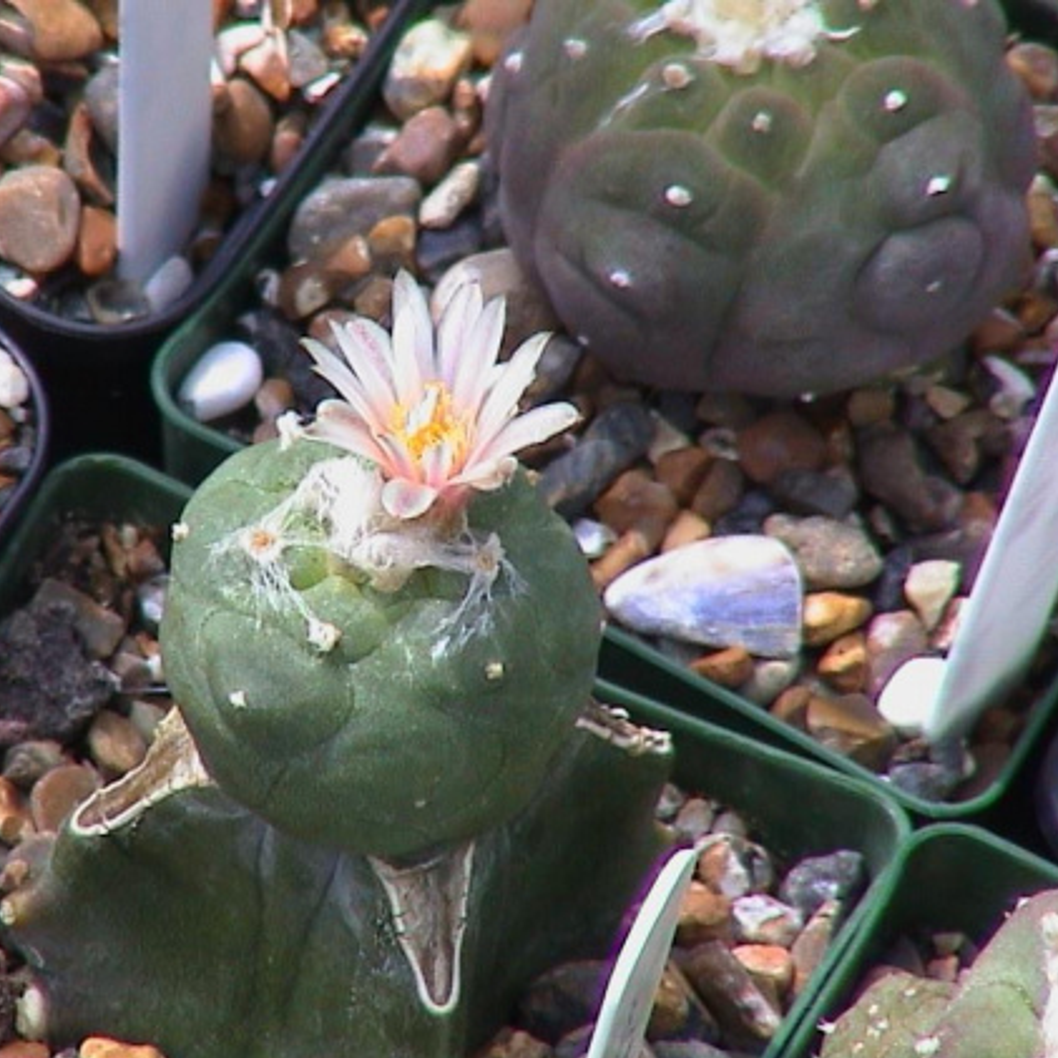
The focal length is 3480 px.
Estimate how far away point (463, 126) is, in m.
0.477
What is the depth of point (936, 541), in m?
0.441
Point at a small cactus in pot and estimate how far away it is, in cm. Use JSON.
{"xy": [360, 757], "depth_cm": 32.1}
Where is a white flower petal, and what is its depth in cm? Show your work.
Pixel: (410, 338)
Opposite edges: (408, 272), (415, 393)
Span in pixels = √((415 − 408)² + (393 − 272)²) = 121 px
Actual span ≈ 1.1 cm
Distance from the camera = focal length × actual span ÷ span in pixels = 3480 × 1.1 ÷ 121 = 31.6 cm
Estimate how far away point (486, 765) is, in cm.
32.6
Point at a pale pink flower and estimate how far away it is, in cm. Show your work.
Pixel: (433, 398)
Opposite edges: (302, 343), (566, 428)
Span in pixels = √((566 − 302)² + (428 − 343)²) = 277 px
Actual span ≈ 2.5 cm
Distance from the camera = focal length × actual span ÷ span in pixels = 3480 × 2.5 ÷ 277 = 31.4 cm
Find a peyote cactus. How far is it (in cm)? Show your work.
Pixel: (385, 609)
Opposite edges: (350, 845), (415, 287)
Span in pixels = √((415 − 350)² + (845 − 287)²) = 562 px
Actual span ≈ 5.2 cm
Distance from the camera = focal length × actual span ÷ span in pixels = 3480 × 5.2 ÷ 562 = 32.2 cm
